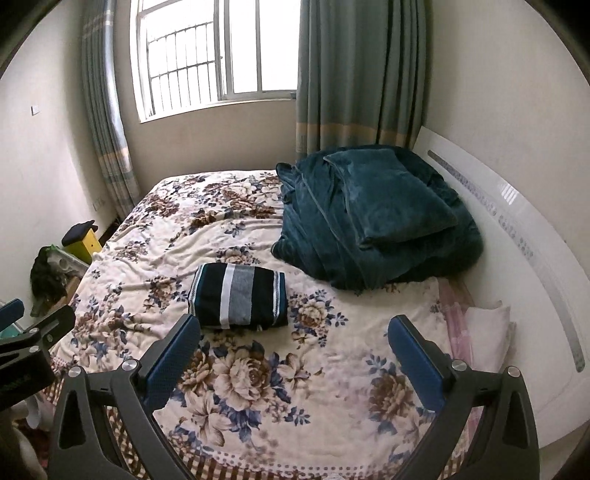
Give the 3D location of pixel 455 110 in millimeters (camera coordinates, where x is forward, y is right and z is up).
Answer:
(838, 893, 773)

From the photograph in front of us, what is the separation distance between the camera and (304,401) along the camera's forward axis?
1.656 ft

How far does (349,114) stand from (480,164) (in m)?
0.895

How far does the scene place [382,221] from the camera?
71.5 centimetres

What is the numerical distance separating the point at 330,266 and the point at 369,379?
38.0 centimetres

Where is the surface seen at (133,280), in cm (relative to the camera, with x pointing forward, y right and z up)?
(75.4, -65.4, -12.3)

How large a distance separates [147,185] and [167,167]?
0.309 m

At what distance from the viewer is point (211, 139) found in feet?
4.945

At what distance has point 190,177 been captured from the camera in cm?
140.7

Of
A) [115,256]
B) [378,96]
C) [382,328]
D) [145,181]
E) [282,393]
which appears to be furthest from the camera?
[145,181]

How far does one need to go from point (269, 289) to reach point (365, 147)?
96.9 cm

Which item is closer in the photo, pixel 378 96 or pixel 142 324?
pixel 142 324

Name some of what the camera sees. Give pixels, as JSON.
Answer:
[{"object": "white headboard", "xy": [516, 236]}, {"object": "pink-white pillow", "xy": [486, 325]}]

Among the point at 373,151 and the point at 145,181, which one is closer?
the point at 373,151

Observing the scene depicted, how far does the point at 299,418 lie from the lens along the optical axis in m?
0.470

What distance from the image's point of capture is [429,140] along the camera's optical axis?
112.6 centimetres

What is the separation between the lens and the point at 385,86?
110.2cm

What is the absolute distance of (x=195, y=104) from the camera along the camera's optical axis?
4.780 ft
